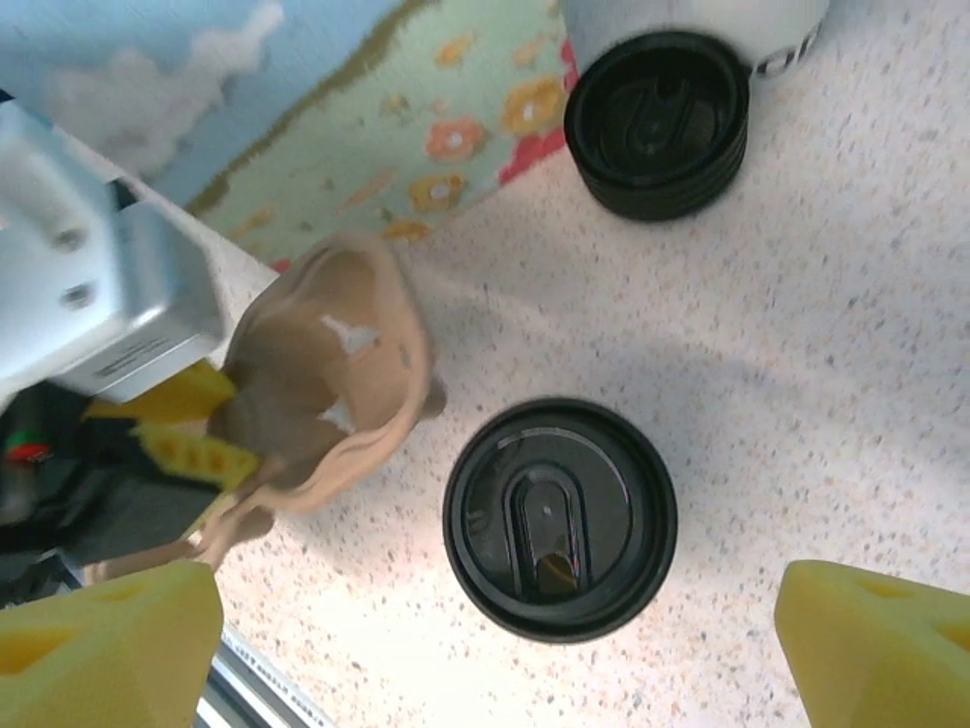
If you rotated this photo by 180 degrees, would the coffee at pixel <326, 381> be the higher of the two, compared with the black lid at pixel <560, 520>? Answer: No.
Pick the item nearer the photo's left edge: the coffee at pixel <326, 381> or the black lid at pixel <560, 520>? Answer: The coffee.
In the camera image, which way does the gripper travel when it goes straight from the black lid at pixel <560, 520> over to the coffee at pixel <326, 381>: right or left? Answer: Left.
